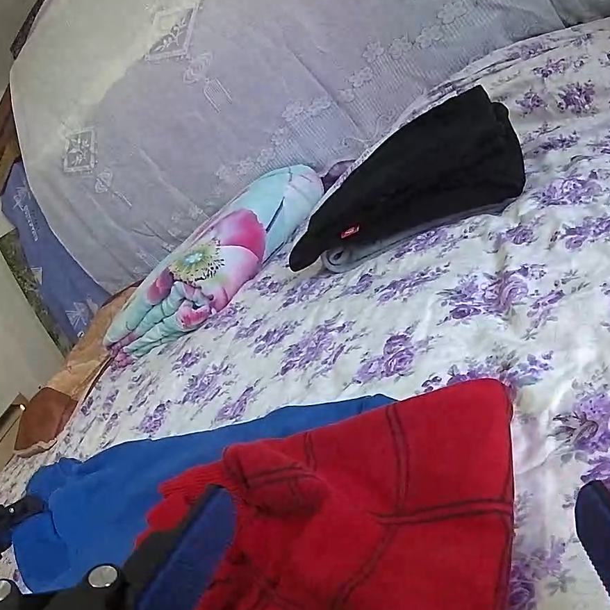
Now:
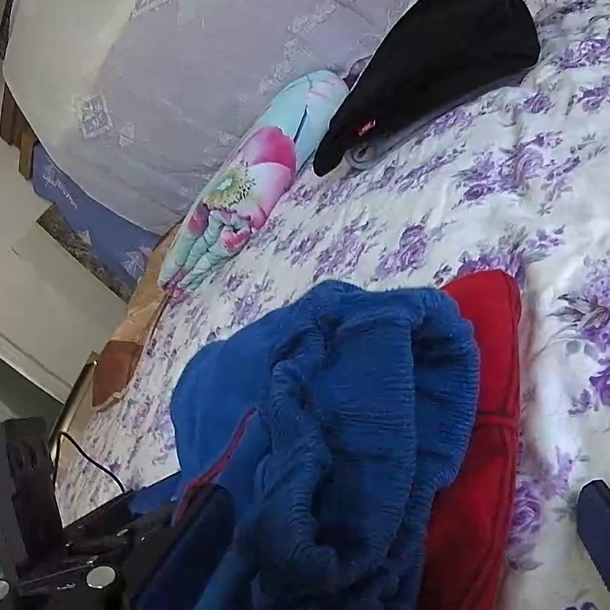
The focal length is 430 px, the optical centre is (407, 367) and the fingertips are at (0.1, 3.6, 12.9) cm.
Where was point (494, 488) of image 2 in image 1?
[494, 566]
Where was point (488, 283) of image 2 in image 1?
[485, 390]
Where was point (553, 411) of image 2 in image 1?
[549, 508]
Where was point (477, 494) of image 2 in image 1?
[479, 570]
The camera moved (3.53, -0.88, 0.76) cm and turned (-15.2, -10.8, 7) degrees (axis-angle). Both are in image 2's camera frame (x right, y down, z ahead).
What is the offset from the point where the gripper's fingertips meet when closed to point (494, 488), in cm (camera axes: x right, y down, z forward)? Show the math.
Same point in image 1: (494, 566)
Lens distortion: too large to triangulate
Depth ≈ 11.3 cm
Right of the camera ≈ 2.4 cm
Down from the camera ≈ 3.3 cm
Offset = (right, down, depth) - fingertips = (2.4, 3.3, 11.3) - (0.1, 3.6, 12.9) = (2.3, -0.3, -1.6) cm
Is that point where the fingertips would close? maybe
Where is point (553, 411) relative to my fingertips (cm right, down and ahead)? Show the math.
Same point in image 1: (549, 508)
Lens distortion: too large to triangulate
Depth ≈ 12.8 cm
Right of the camera ≈ 4.5 cm
Down from the camera ≈ 1.4 cm
Offset = (right, down, depth) - fingertips = (4.5, 1.4, 12.8) - (0.1, 3.6, 12.9) = (4.4, -2.2, -0.1) cm
Is that point where the fingertips would close? no
